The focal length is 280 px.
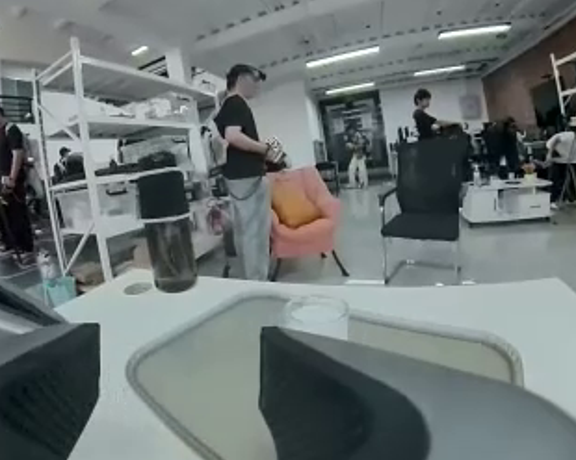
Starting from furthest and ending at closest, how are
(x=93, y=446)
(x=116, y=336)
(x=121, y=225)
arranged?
1. (x=121, y=225)
2. (x=116, y=336)
3. (x=93, y=446)

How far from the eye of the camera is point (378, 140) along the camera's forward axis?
19.883 feet

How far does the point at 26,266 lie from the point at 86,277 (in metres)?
1.08

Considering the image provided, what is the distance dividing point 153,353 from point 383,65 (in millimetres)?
6661

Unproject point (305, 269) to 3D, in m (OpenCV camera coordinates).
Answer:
(0.162, 0.355, 2.628)

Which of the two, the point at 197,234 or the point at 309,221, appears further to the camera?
the point at 197,234

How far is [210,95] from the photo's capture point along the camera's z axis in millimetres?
2972

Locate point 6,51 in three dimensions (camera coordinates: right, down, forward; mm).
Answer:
(-7209, -4886, 4034)

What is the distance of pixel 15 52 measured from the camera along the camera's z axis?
14.013 ft

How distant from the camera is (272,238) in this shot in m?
2.26

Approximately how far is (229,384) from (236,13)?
13.594 feet

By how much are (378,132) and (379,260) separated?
4.17 metres

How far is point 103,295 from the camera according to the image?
464 mm

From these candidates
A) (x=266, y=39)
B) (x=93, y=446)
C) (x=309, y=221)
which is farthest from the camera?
(x=266, y=39)

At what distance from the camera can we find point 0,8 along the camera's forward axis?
2.70 metres

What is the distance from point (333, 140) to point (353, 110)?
2.513 feet

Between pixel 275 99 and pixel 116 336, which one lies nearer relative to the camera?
pixel 116 336

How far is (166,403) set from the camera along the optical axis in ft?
0.78

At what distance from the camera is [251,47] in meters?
4.28

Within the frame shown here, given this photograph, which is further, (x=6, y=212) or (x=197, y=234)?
(x=197, y=234)

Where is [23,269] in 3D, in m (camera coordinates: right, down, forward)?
(-2.510, 0.503, 1.953)

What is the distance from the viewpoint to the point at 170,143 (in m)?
2.40

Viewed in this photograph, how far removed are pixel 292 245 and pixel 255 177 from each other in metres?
0.66
